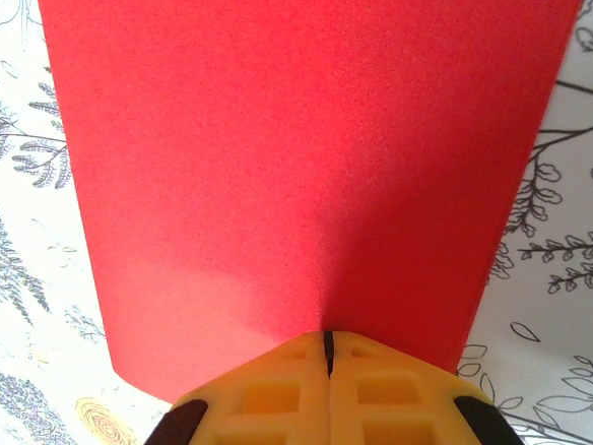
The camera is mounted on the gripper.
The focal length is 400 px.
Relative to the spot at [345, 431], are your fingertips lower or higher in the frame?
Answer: higher
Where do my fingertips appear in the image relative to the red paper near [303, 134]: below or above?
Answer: below
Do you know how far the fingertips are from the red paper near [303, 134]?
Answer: 52 mm
